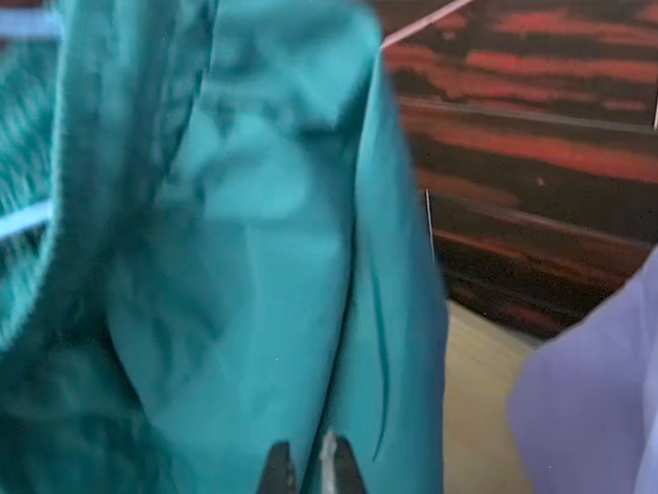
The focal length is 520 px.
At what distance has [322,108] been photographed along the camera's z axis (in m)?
0.166

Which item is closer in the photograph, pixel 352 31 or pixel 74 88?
pixel 74 88

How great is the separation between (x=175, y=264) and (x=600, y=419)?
0.425 metres

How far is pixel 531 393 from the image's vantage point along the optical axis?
52.0 centimetres

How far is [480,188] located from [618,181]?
141 mm

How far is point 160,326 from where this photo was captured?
20.3 centimetres

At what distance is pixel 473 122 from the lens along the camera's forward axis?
56.1 cm

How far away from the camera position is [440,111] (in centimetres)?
58.0

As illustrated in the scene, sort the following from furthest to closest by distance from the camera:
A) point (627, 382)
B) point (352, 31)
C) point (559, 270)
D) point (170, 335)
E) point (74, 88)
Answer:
point (559, 270)
point (627, 382)
point (170, 335)
point (352, 31)
point (74, 88)

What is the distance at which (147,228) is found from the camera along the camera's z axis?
179mm

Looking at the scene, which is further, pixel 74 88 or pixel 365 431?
pixel 365 431

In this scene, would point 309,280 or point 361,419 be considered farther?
point 361,419

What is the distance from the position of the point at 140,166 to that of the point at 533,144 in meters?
0.467

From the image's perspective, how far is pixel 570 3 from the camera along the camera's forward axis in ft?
1.446

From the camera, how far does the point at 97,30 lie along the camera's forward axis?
0.136 metres

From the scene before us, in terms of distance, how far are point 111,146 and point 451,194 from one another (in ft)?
1.743

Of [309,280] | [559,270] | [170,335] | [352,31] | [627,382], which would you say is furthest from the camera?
[559,270]

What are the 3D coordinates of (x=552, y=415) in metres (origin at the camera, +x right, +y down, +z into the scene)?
(0.200, 0.137, 0.505)

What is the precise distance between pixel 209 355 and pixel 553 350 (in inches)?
16.04

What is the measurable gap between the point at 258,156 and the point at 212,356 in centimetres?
8.0

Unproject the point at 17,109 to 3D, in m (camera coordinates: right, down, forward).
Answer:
(-0.101, -0.041, 0.156)

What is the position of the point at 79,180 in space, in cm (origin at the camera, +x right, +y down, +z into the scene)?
(-7.2, -1.8, 14.4)

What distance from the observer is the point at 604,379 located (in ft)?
1.581
